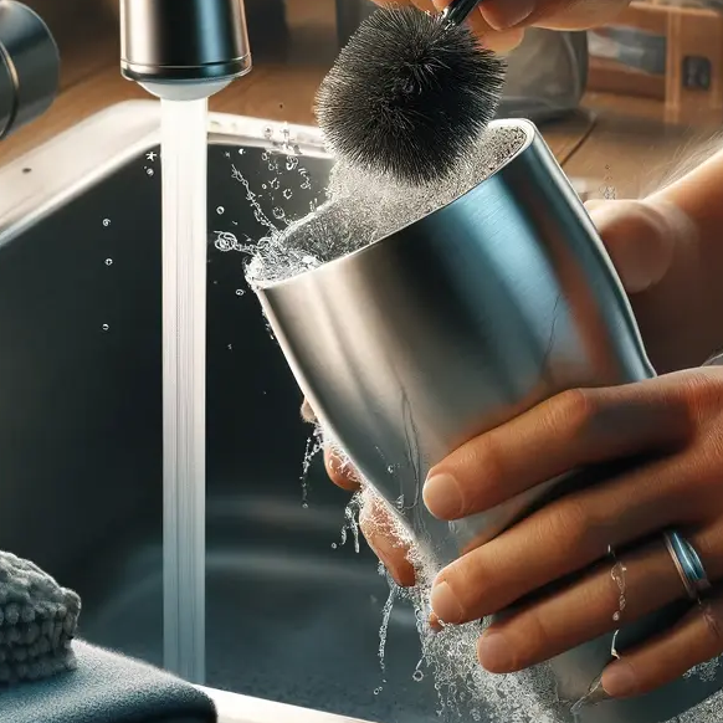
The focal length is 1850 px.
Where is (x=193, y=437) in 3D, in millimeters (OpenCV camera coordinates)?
(-74, 34, 816)

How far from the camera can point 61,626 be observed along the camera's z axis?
1.92 ft

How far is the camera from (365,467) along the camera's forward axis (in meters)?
0.55

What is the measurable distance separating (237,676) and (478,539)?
17.5 inches

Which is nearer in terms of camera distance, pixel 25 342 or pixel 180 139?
pixel 180 139

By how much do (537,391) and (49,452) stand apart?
1.71 feet

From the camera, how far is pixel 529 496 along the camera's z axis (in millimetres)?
541

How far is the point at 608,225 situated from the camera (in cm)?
72

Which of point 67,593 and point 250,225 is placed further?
point 250,225

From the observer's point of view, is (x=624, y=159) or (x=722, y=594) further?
(x=624, y=159)

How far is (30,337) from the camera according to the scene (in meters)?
0.98

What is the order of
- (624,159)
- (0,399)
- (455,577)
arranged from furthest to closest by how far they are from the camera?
(624,159) → (0,399) → (455,577)

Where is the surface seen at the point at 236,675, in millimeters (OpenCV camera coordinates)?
(-65, 165, 975)

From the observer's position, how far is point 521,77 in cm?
126

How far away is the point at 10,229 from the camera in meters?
0.96

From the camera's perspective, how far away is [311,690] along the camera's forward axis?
0.97m

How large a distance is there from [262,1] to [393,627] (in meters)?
0.55

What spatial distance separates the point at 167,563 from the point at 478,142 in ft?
1.27

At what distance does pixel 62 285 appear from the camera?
1001mm

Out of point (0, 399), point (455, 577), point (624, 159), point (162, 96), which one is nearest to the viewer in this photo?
point (455, 577)

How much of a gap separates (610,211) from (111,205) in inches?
15.8

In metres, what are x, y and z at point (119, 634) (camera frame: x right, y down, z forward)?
(-0.13, 0.15, 1.01)

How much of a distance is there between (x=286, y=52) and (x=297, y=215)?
11.9 inches
